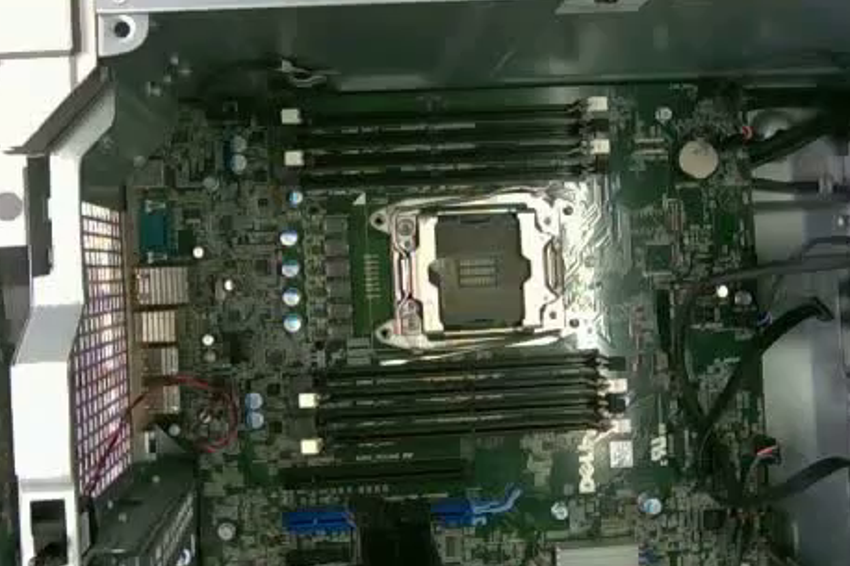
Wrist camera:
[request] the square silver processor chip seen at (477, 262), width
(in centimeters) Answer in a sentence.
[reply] Side to side, the width of the square silver processor chip seen at (477, 262) is about 8cm.
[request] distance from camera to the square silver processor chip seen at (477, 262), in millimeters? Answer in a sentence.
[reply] Looking through the camera, the square silver processor chip seen at (477, 262) is about 360mm away.
